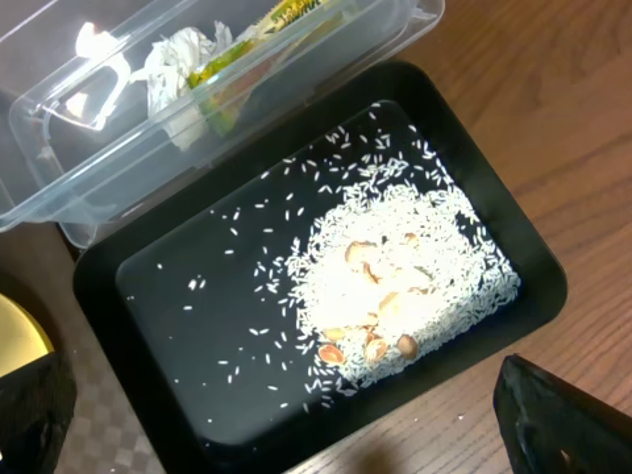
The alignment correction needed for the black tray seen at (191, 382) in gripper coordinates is 0.06 m to the left and 0.15 m down.
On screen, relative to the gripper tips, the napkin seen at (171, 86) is higher.
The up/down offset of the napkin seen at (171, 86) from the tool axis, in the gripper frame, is 0.04 m up.
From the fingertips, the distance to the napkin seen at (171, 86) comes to 0.25 m.
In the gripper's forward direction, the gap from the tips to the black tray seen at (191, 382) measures 0.16 m.
